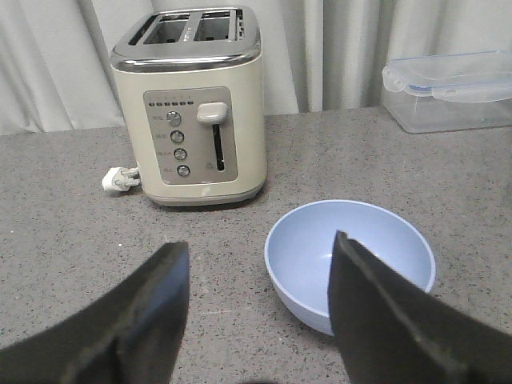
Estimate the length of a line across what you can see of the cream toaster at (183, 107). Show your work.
Physical size ≈ 13.9 cm
Edges: (123, 112), (261, 101)
Size in the image = √((261 - 123)² + (112 - 101)²) = 138 px
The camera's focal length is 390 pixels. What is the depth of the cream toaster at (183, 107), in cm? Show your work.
Depth = focal length · physical size / size in the image = 390 · 13.9 / 138 = 39.3 cm
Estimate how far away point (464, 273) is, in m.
0.366
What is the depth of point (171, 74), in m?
0.361
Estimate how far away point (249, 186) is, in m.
0.446
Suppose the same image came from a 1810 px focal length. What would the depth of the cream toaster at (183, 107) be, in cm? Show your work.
Depth = focal length · physical size / size in the image = 1810 · 13.9 / 138 = 182.3 cm
